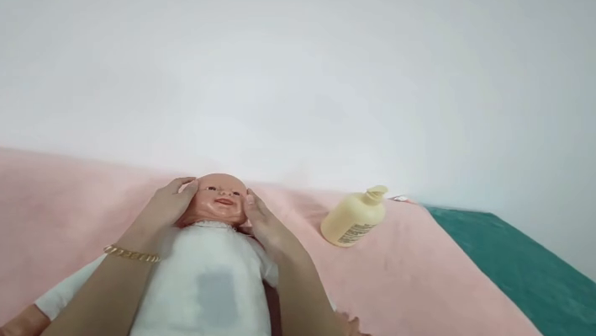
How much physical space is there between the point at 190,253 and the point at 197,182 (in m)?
0.134

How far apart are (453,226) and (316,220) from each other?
41.0cm

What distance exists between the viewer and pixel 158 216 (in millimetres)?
312

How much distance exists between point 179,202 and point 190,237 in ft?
0.199

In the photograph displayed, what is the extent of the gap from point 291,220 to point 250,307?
0.792 feet

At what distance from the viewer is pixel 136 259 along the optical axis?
0.277 metres

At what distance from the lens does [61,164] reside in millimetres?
478

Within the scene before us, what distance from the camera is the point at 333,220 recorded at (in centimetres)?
53.0

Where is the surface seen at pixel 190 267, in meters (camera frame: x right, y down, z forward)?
(-0.125, 0.148, 0.318)

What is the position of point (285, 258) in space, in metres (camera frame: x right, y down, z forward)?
(-0.019, 0.141, 0.351)

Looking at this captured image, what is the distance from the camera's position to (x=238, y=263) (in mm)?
354

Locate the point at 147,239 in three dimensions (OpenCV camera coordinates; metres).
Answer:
(-0.167, 0.104, 0.295)

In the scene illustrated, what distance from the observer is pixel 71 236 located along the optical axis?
35.8 centimetres

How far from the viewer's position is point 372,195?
46.7cm

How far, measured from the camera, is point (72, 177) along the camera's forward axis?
441 mm

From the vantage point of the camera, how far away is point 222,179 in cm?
44.4
